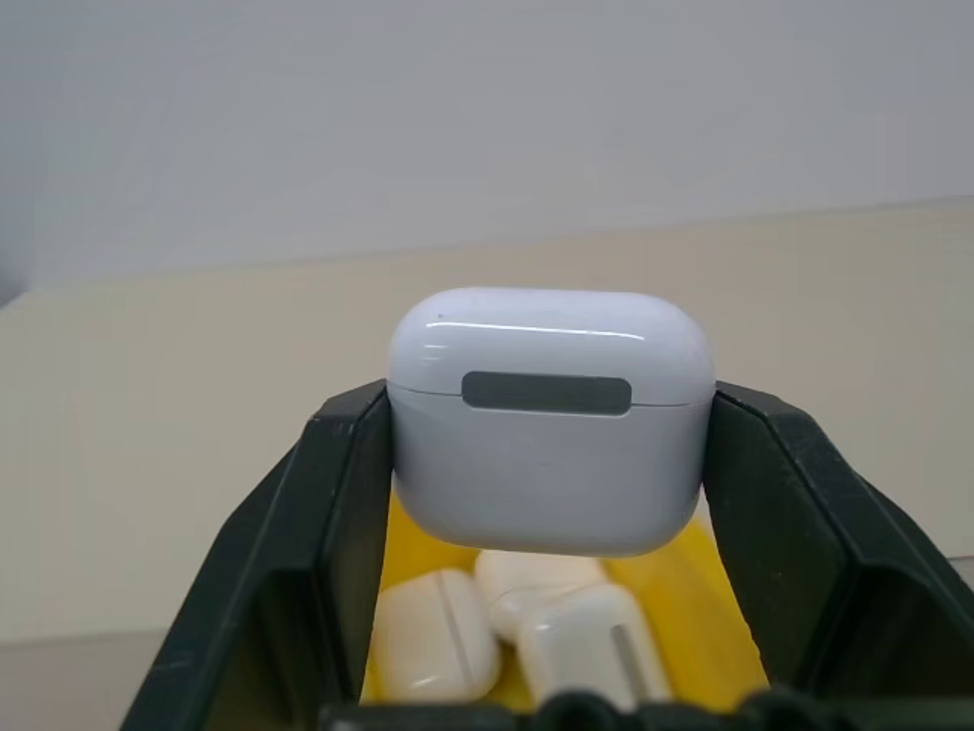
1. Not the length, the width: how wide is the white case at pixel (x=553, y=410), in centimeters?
Probably around 4.6 cm.
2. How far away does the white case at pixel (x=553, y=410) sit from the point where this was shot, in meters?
Close to 0.087 m.
